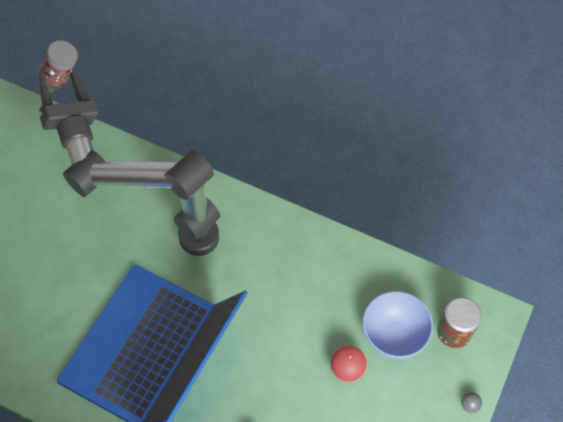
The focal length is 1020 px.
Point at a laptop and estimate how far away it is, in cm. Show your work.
Pixel: (147, 347)
Edge pixels: (107, 411), (181, 287)
Apparent span = √((181 − 107)² + (411 − 287)²) = 144 px
True span ≈ 30.1 cm
Distance from the camera = focal length × true span / apparent span = 1020 × 30.1 / 144 = 213.2 cm
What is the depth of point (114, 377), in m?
2.069
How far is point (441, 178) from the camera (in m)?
3.119
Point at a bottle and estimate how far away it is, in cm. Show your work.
Pixel: (58, 64)
Edge pixels: (47, 87), (68, 42)
Apparent span = √((68 − 47)² + (87 − 42)²) = 50 px
True span ≈ 10.8 cm
Distance from the camera = focal length × true span / apparent span = 1020 × 10.8 / 50 = 220.3 cm
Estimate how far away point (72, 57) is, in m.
2.087
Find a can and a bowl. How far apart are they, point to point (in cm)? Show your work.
Can: at (458, 323), depth ≈ 204.0 cm
Bowl: at (398, 324), depth ≈ 214.8 cm
Offset across the image ≈ 11.0 cm
Depth offset = 214.8 − 204.0 = 10.8 cm
Total distance = √(offset across the image² + depth offset²) = √(11.0² + 10.8²) = 15.4 cm
